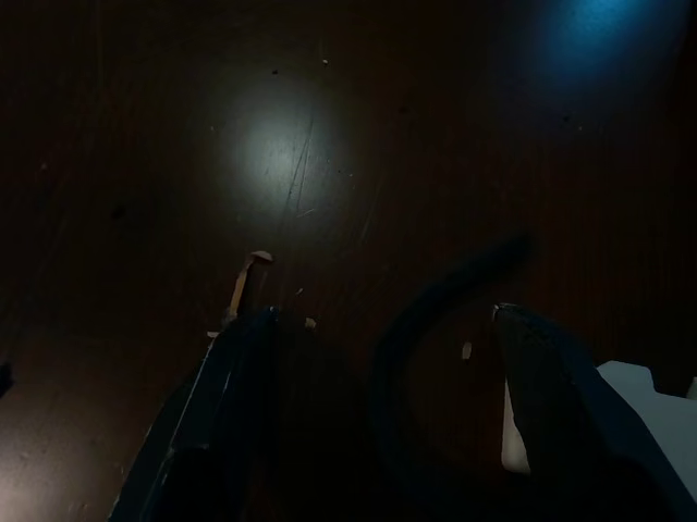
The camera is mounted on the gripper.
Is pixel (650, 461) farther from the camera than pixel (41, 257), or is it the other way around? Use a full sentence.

From the camera's viewpoint, the farther of pixel (650, 461) and pixel (41, 257) is pixel (41, 257).

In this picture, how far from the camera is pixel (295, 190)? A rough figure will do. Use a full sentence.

The distance from the camera to pixel (295, 190) is 13 cm.

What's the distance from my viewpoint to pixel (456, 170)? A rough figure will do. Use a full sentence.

In this image, the depth of pixel (456, 170) is roughly 13 cm.

